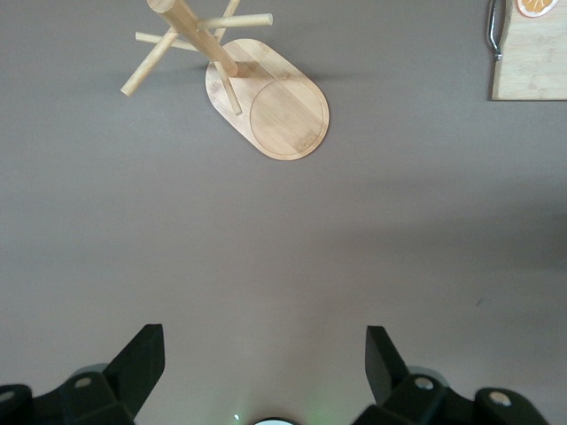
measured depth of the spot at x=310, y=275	623 millimetres
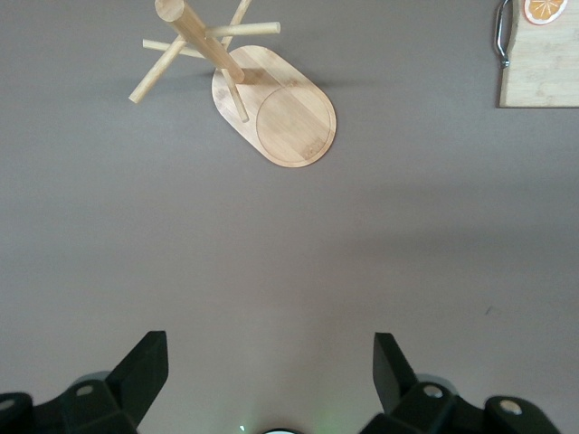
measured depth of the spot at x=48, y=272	642 millimetres
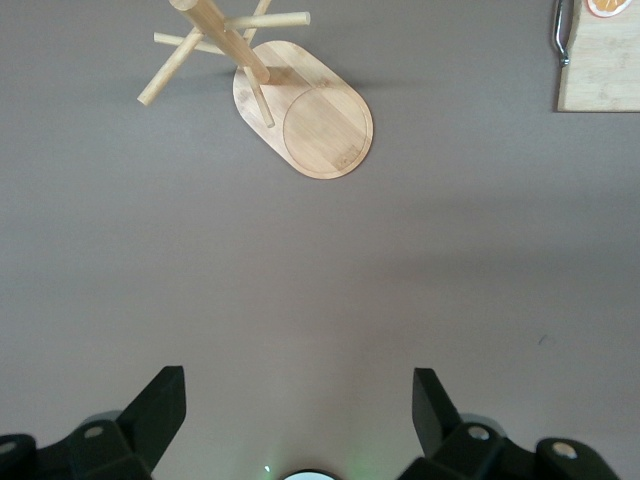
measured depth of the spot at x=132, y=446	113 millimetres
